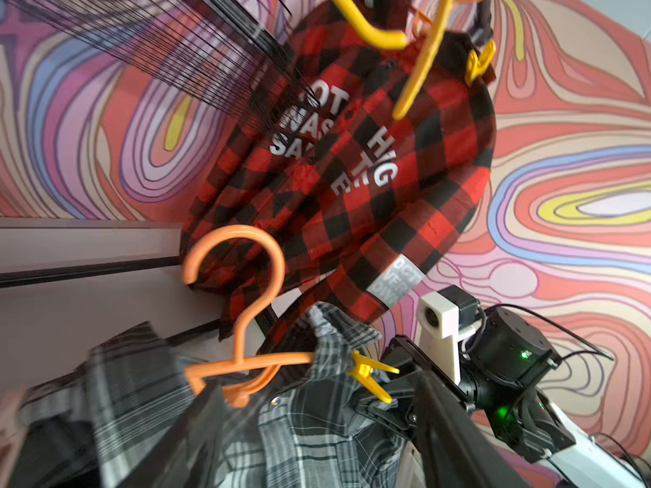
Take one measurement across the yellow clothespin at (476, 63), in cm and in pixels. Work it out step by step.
True size ≈ 5.9 cm
Edges: (466, 83), (490, 40)
Apparent size = √((490 − 466)² + (83 − 40)²) = 49 px
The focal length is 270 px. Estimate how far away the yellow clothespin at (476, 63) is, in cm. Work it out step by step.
Depth = focal length × true size ÷ apparent size = 270 × 5.9 ÷ 49 = 32.5 cm
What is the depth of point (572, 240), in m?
0.589
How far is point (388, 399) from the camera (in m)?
0.228
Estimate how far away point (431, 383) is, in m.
0.081
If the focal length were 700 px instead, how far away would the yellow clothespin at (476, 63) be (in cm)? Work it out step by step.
Depth = focal length × true size ÷ apparent size = 700 × 5.9 ÷ 49 = 84.3 cm
